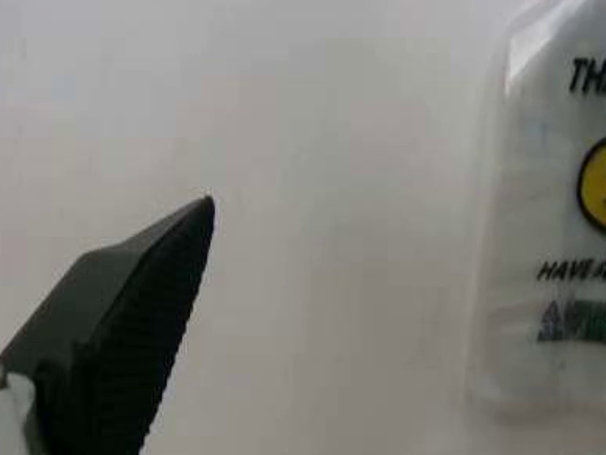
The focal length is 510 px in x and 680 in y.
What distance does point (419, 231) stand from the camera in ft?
1.68

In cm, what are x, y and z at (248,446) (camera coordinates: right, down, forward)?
(-6.0, 18.7, 59.3)

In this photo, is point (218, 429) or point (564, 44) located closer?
point (564, 44)

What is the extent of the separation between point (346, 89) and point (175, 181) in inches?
7.35

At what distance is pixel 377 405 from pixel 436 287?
0.403 feet

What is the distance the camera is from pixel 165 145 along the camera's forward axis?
0.53 m

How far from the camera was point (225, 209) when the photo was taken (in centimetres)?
53.3

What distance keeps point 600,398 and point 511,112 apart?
0.882 feet

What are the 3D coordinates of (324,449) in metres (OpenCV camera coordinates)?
(0.026, 0.189, 0.582)

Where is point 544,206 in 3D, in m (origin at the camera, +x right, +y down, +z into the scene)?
(0.241, -0.015, 0.478)

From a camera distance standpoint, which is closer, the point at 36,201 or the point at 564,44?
the point at 564,44

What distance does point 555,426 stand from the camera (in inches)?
21.29

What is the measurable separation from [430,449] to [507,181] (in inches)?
9.82

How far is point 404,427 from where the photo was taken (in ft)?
1.85

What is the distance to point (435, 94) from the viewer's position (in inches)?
18.90

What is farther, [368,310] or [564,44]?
[368,310]

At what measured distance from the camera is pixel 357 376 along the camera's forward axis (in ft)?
1.83

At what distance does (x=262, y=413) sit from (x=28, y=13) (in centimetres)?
38.0

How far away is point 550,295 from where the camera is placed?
501 mm

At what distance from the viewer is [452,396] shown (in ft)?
1.80

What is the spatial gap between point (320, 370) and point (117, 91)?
0.973ft
